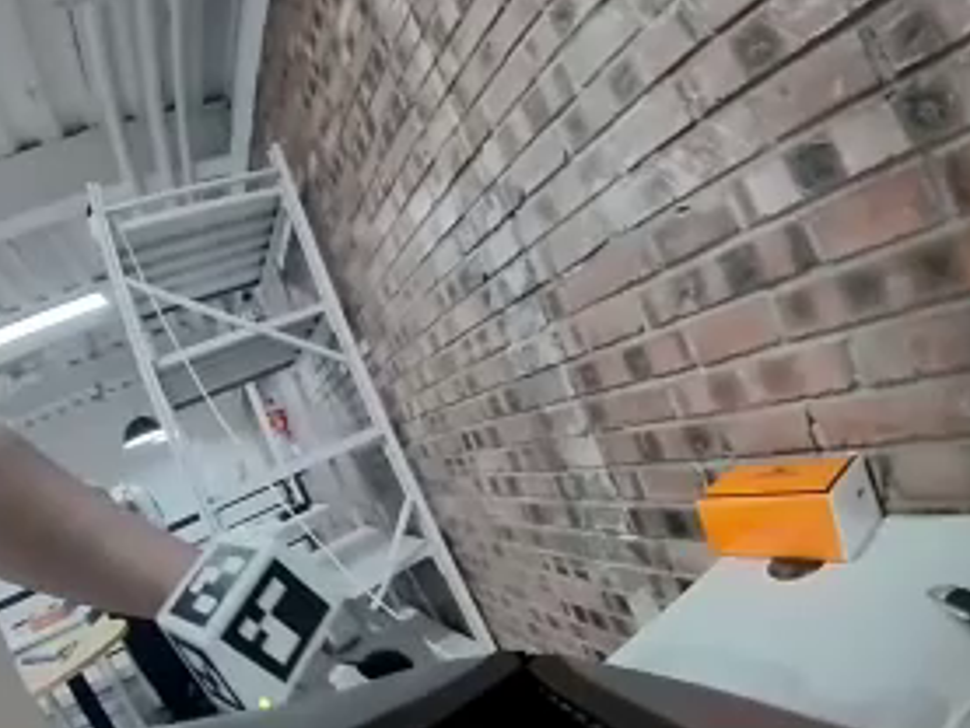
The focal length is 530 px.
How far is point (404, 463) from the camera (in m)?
1.580
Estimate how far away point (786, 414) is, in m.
0.543
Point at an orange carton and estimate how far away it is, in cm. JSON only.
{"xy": [793, 505], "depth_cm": 46.1}
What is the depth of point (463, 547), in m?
1.563
